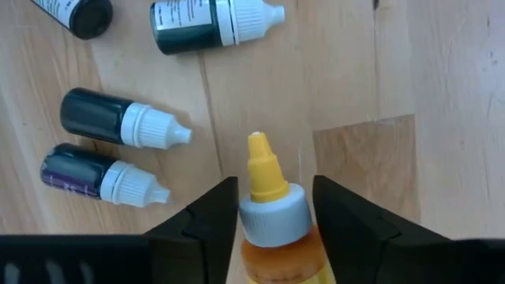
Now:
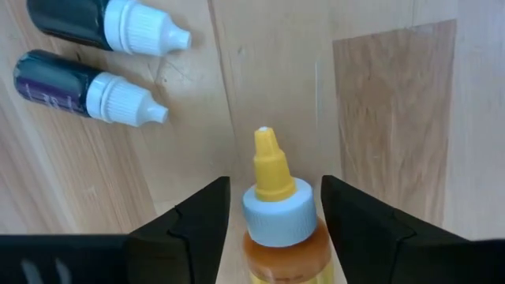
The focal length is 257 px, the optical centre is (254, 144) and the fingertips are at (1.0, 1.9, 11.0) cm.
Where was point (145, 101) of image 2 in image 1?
[152, 184]
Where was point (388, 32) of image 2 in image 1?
[358, 124]
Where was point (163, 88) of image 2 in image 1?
[167, 175]
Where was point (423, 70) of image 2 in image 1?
[391, 154]
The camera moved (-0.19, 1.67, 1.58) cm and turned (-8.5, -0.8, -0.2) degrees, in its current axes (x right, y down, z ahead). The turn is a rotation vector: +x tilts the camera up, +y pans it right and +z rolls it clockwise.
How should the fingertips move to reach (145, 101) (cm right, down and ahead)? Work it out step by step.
In image 1: (152, 184)
Lens distortion: small
Corrected for the turn = (152, 184) rotated by (8.5, 0.8, 0.2) degrees = (157, 145)
Disparity in y = 145 - 101 = 44 px
Pixels from centre = 145 - 144 = 1 px
Depth = (focal length · move down - pixels from centre · move ahead) / disparity = (257 · 1.67 - 1 · 1.58) / 44 = (429.19 - 1.58) / 44 = 427.61 / 44 = 9.7 cm
Right of the camera = (x - centre x) · depth / focal length = (145 - 254) · 9.7 / 257 = -4.1 cm
Down from the camera = (y - centre y) · depth / focal length = (101 - 144) · 9.7 / 257 = -1.6 cm
Offset = (right, down, depth) - fingertips = (-4.1, -1.6, 9.7) - (1.0, 1.9, 11.0) = (-5.1, -3.5, -1.3) cm
Between the fingers? no
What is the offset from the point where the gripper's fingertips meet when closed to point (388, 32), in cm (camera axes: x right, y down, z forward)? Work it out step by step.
In image 1: (358, 124)
Lens distortion: small
Corrected for the turn = (358, 124) rotated by (8.5, 0.8, 0.2) degrees = (365, 85)
Disparity in y = 85 - 32 = 53 px
Pixels from centre = 85 - 144 = -59 px
Depth = (focal length · move down - pixels from centre · move ahead) / disparity = (257 · 1.67 - (-59) · 1.58) / 53 = (429.19 - (-93.22)) / 53 = 522.41 / 53 = 9.9 cm
Right of the camera = (x - centre x) · depth / focal length = (388 - 254) · 9.9 / 257 = 5.2 cm
Down from the camera = (y - centre y) · depth / focal length = (32 - 144) · 9.9 / 257 = -4.3 cm
Offset = (right, down, depth) - fingertips = (5.2, -4.3, 9.9) - (1.0, 1.9, 11.0) = (4.2, -6.2, -1.1) cm
Between the fingers? no
